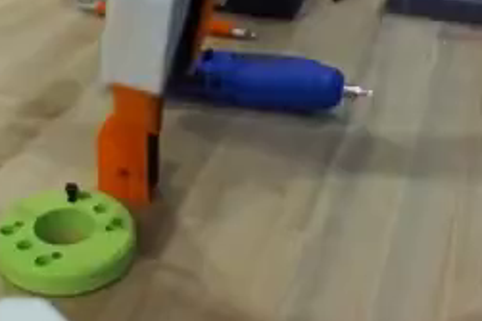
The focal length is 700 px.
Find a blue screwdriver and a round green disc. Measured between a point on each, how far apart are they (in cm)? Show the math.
Blue screwdriver: pixel (256, 81), depth ~ 58.1 cm
Round green disc: pixel (64, 241), depth ~ 45.1 cm
Gap across the image ~ 18.8 cm
Depth gap = 58.1 - 45.1 = 13.0 cm
Total distance = sqrt(gap across the image**2 + depth gap**2) = sqrt(18.8**2 + 13.0**2) = 22.9 cm
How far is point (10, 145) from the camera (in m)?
0.550
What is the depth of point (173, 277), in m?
0.431
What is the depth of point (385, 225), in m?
0.480
